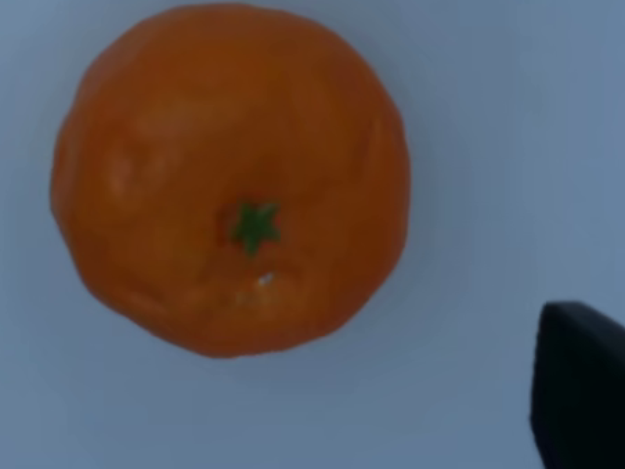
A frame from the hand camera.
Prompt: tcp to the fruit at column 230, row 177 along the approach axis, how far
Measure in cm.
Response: 4.7 centimeters

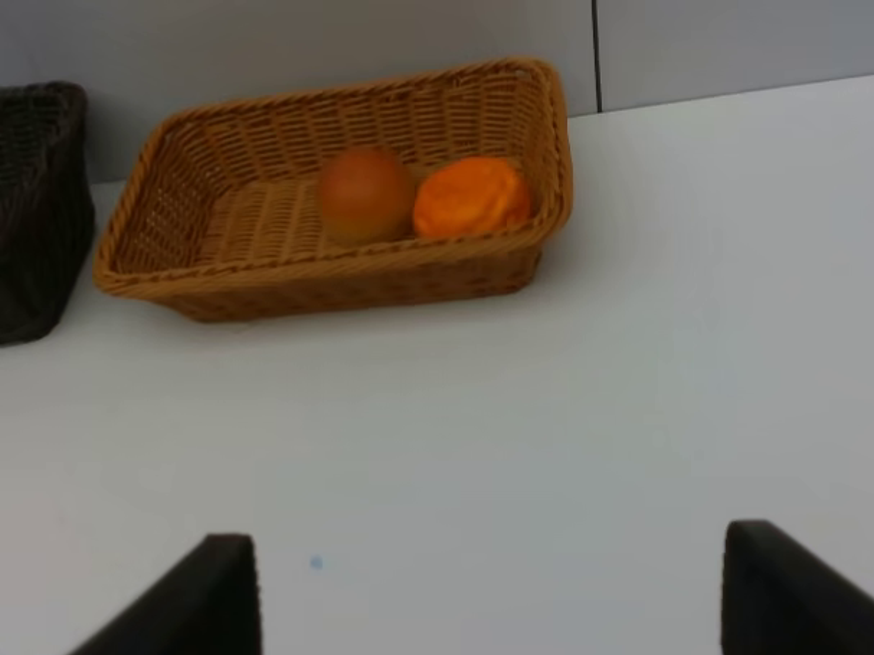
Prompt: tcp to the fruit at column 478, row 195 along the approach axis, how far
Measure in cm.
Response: 41.2 centimeters

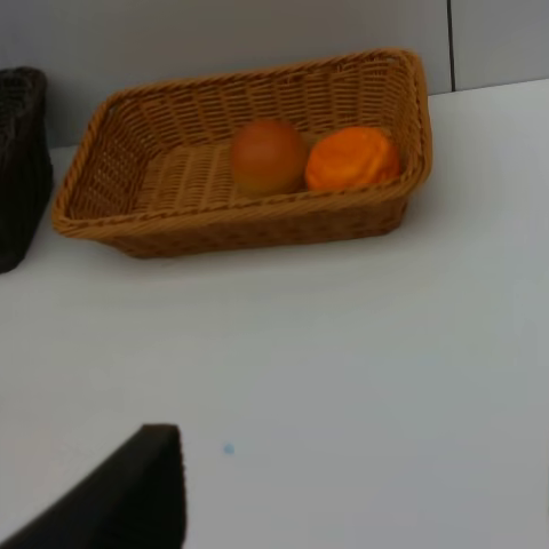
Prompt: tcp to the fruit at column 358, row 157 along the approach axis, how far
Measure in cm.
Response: 41.2 centimeters

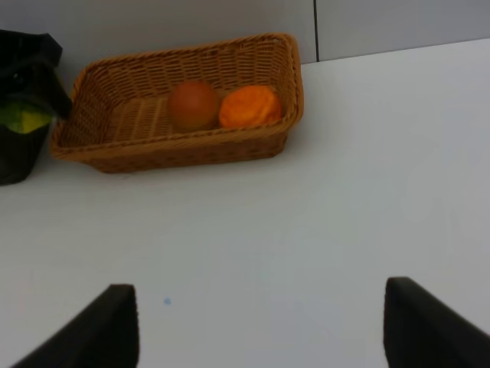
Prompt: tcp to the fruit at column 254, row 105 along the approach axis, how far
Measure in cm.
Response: 41.2 centimeters

